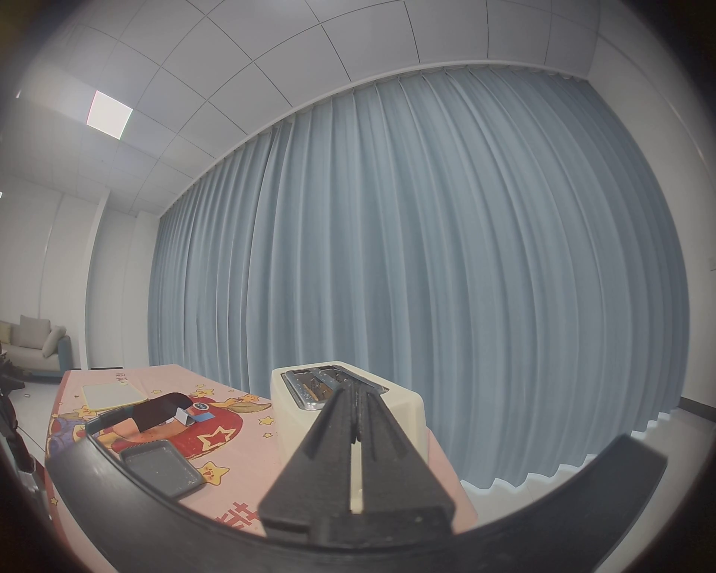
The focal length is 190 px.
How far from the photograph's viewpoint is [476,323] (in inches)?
31.43

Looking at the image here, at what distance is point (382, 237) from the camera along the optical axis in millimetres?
1045

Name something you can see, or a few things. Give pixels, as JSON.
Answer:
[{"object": "bread", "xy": [311, 393]}]

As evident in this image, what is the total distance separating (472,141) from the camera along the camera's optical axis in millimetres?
877

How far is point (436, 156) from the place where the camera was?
0.956 m

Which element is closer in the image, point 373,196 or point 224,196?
point 373,196

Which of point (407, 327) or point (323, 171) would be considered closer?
point (407, 327)

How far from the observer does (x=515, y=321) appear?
2.388 feet

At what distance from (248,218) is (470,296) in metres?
1.632

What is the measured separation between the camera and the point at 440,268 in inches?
35.24

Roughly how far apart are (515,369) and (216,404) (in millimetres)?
1146

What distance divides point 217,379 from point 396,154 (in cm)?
212.4

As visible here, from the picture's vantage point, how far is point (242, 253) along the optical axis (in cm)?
134.2

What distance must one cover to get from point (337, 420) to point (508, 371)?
1.005 m

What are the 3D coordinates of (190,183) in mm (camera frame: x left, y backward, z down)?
(2482, -2108, -1529)

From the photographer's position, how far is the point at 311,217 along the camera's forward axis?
46.29 inches

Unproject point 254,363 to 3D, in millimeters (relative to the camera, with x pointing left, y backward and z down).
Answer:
(676, -1132, 511)
